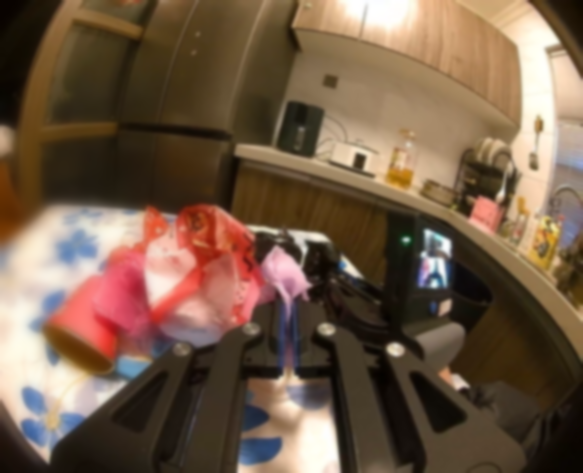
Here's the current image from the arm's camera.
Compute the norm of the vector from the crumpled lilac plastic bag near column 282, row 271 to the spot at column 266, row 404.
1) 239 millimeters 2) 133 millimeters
2) 133 millimeters
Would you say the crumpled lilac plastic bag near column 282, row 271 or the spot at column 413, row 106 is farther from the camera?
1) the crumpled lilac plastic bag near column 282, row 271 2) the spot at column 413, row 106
2) the spot at column 413, row 106
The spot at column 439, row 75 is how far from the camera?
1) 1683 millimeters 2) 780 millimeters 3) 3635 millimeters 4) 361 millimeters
2) 780 millimeters
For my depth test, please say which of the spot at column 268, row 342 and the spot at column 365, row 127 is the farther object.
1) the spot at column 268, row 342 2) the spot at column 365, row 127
2) the spot at column 365, row 127
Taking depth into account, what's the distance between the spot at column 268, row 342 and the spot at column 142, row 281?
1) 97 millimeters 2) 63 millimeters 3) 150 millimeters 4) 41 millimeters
3) 150 millimeters
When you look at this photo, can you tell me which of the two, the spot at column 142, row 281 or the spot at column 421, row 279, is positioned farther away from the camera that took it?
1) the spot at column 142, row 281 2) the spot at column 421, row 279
1) the spot at column 142, row 281
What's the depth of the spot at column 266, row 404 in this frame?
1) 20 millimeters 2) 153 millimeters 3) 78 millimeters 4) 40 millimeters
2) 153 millimeters
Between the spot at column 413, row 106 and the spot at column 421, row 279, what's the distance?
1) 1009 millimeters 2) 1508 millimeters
2) 1508 millimeters
